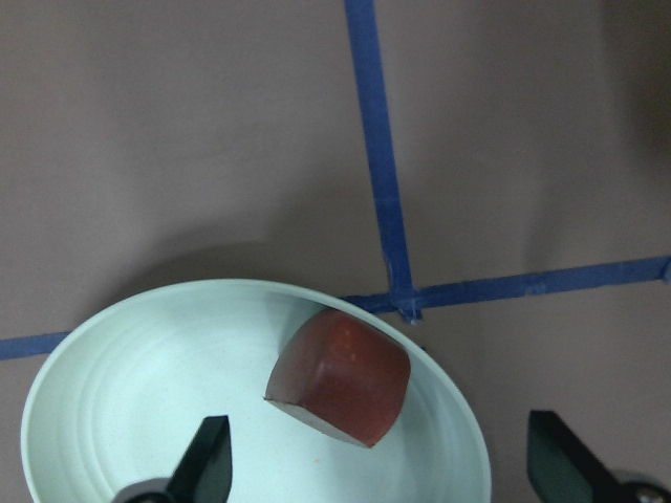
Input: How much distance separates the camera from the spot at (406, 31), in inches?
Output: The spot at (406, 31) sits about 6.6 in away.
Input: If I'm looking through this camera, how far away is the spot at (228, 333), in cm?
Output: The spot at (228, 333) sits about 20.4 cm away.
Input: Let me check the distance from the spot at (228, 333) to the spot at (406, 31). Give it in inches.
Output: Just about 5.3 in.
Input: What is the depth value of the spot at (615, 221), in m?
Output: Somewhere near 0.186 m.
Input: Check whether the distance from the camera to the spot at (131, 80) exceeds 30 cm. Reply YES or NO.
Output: NO
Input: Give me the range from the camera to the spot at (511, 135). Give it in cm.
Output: Its depth is about 17.8 cm.
